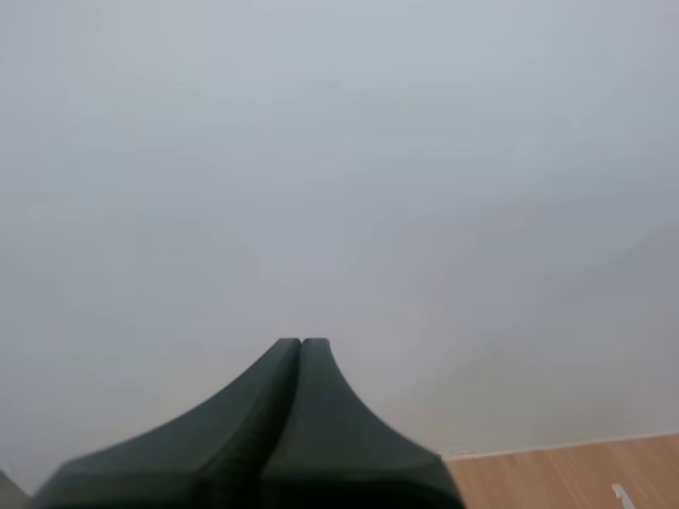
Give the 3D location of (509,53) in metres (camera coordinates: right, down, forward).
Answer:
(0.123, -0.152, 0.310)

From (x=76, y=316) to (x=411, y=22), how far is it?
0.411 m

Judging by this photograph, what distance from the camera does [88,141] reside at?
1.071ft

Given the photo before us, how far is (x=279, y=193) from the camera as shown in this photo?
1.173ft

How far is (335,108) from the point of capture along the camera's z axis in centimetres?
32.5

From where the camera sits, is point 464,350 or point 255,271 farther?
point 464,350

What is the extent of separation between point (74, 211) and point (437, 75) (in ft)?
1.065

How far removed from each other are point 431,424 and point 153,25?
515mm

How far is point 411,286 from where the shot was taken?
16.39 inches

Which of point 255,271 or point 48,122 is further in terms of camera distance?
point 255,271

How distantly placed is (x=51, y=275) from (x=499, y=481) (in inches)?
22.64

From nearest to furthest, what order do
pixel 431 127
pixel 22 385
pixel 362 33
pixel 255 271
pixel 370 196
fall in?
1. pixel 362 33
2. pixel 431 127
3. pixel 370 196
4. pixel 255 271
5. pixel 22 385

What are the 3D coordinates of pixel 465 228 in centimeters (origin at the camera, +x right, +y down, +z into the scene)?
(11.0, -2.3, 38.5)

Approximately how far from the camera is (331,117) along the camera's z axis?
1.077ft

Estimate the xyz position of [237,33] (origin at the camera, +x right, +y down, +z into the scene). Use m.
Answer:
(-0.079, -0.159, 0.296)

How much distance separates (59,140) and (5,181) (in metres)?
0.064

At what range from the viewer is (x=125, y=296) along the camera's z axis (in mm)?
403

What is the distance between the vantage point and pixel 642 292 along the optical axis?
1.432 feet

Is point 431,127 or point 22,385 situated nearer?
point 431,127

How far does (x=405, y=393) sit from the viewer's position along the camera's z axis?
19.61 inches

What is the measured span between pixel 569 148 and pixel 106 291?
1.459 ft

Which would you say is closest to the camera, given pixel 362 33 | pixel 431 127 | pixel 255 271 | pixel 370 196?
pixel 362 33

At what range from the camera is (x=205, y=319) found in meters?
0.424
